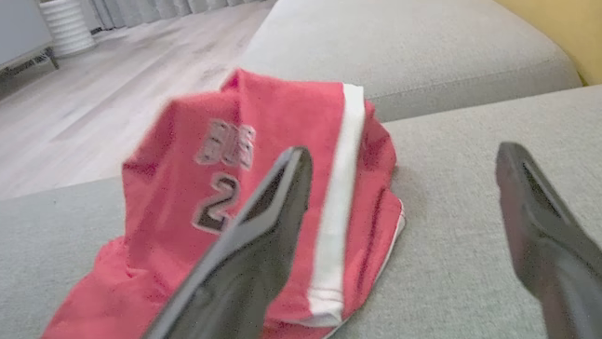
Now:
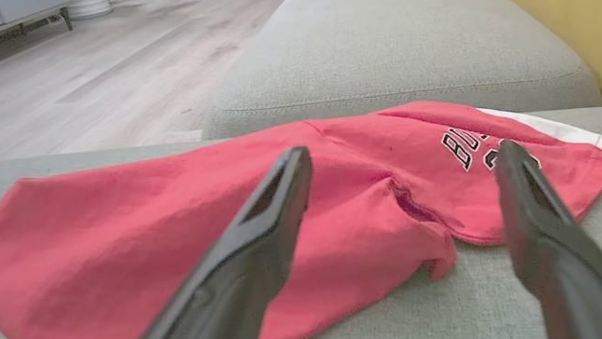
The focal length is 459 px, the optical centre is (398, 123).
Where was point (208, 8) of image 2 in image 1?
[193, 33]
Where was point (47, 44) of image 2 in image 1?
[35, 85]
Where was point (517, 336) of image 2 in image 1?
[504, 300]
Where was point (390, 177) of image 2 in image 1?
moved
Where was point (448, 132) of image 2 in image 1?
moved
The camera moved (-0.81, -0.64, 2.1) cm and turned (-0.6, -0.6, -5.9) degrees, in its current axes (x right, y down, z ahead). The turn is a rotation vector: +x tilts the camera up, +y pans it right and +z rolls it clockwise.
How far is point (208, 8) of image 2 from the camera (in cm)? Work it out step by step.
Match in image 1: (193, 33)
Lens distortion: small
With the camera's turn undone = (193, 33) rotated by (0.6, 0.6, 5.9) degrees = (209, 8)
Shift in x = 209 − 208 = 1 px, too small to triangulate
Depth by eye ≈ 285.6 cm
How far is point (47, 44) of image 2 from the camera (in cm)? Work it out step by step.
Match in image 1: (35, 85)
Lens distortion: too large to triangulate
Depth by eye ≈ 245.0 cm
